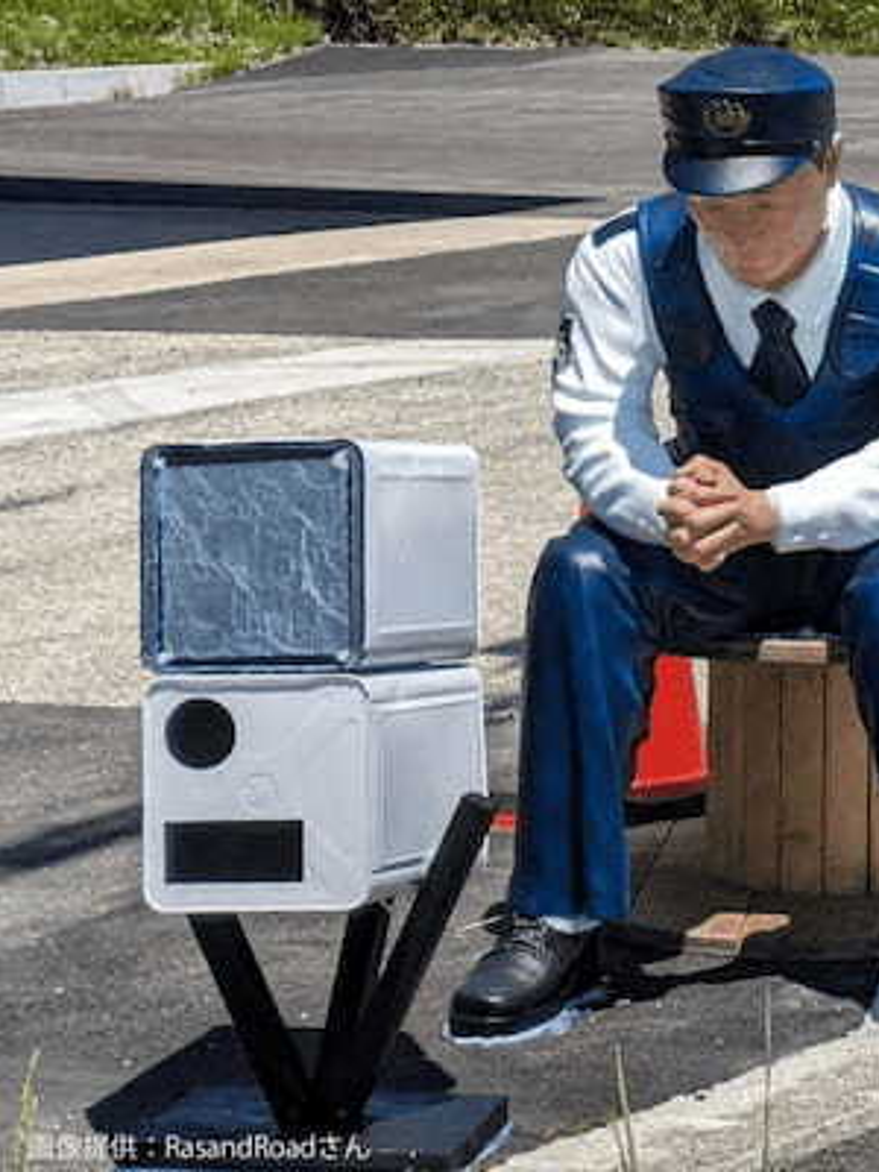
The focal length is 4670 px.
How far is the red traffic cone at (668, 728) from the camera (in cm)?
887.5
